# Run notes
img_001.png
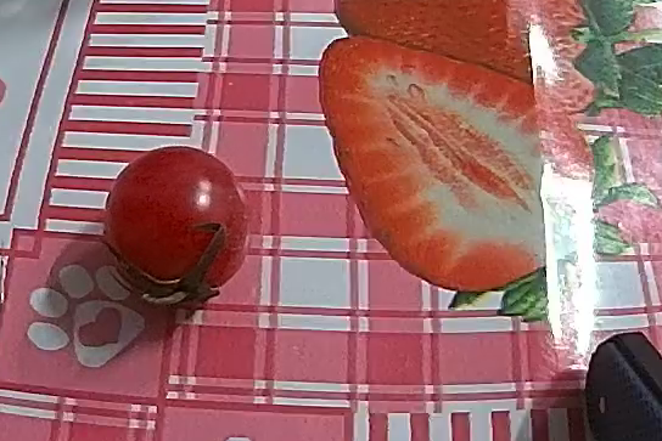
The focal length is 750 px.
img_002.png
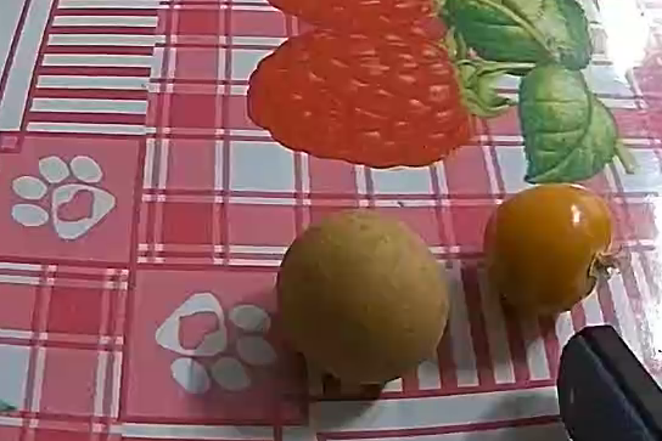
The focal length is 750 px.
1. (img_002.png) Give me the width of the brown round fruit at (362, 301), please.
27 mm
